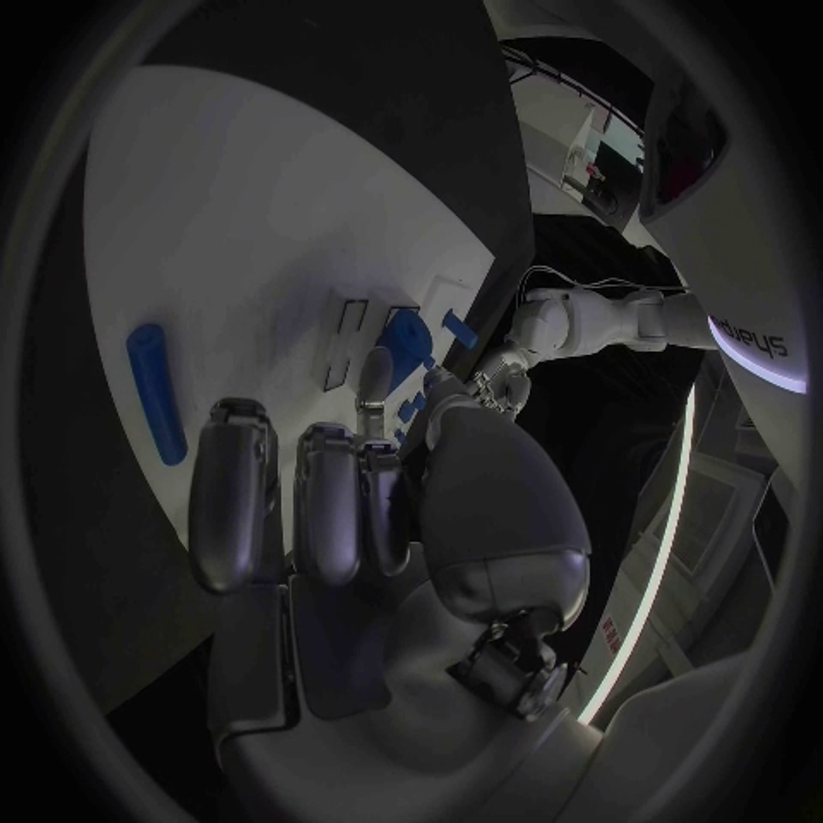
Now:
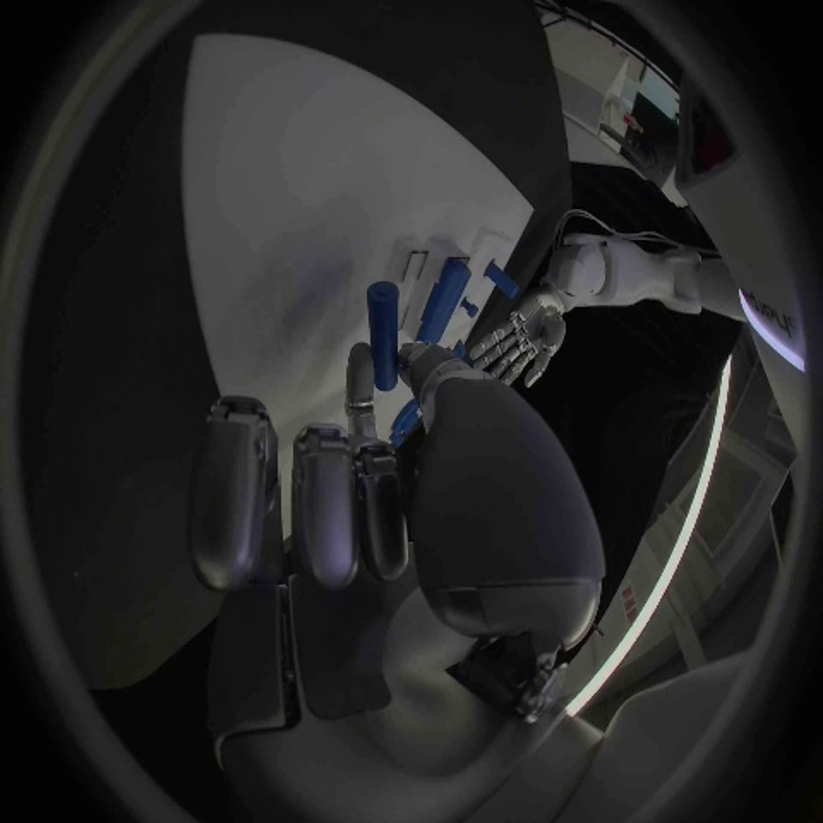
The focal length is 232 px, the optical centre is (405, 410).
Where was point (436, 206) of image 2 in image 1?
[381, 250]
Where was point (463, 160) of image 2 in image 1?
[414, 199]
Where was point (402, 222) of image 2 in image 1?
[337, 267]
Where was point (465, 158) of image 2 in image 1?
[416, 197]
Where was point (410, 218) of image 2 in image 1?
[348, 263]
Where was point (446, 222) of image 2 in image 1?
[394, 268]
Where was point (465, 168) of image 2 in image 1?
[416, 209]
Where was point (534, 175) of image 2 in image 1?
[495, 223]
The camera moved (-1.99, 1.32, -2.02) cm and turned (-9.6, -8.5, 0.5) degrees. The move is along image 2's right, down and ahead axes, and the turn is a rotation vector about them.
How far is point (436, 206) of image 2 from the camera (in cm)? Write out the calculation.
Same point in image 1: (381, 250)
Lens distortion: too large to triangulate
Depth ≈ 14.3 cm
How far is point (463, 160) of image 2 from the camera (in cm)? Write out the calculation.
Same point in image 1: (414, 199)
Lens distortion: too large to triangulate
Depth ≈ 12.8 cm
